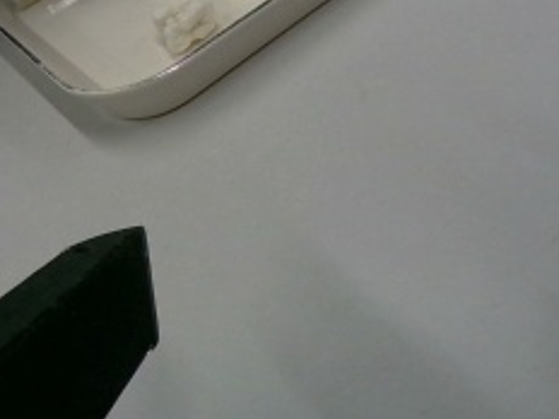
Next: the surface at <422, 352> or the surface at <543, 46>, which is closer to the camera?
the surface at <422, 352>
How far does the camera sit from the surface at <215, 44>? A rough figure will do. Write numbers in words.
eighteen centimetres
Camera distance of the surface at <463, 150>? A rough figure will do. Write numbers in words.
fourteen centimetres
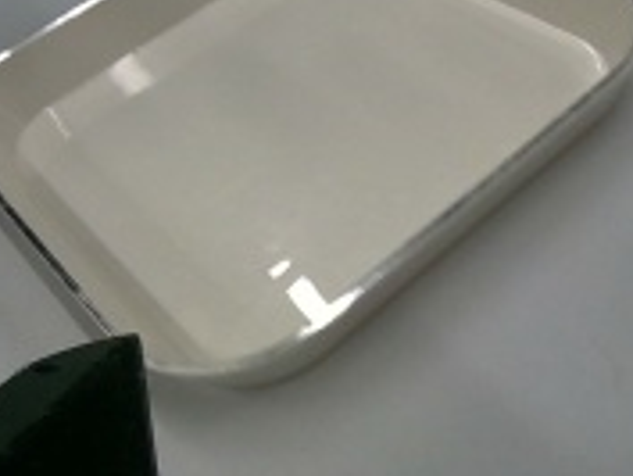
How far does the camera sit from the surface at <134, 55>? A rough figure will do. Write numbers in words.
twenty-six centimetres
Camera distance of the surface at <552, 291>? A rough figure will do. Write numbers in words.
sixteen centimetres
